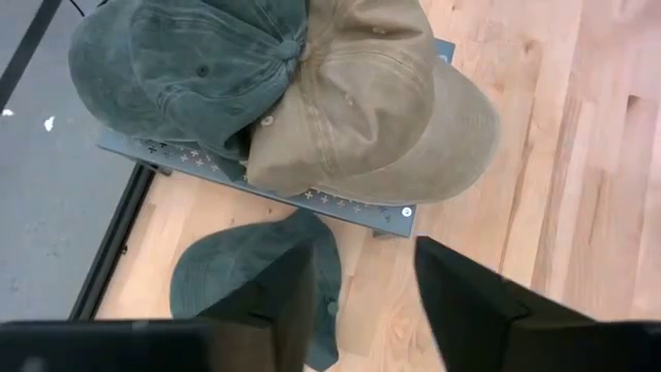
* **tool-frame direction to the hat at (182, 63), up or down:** up
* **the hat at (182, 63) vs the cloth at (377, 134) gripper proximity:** the cloth
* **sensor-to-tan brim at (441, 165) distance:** 27.3 centimetres
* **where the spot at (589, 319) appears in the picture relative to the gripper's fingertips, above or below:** below
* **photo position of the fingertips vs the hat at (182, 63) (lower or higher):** lower
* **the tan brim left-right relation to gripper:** right
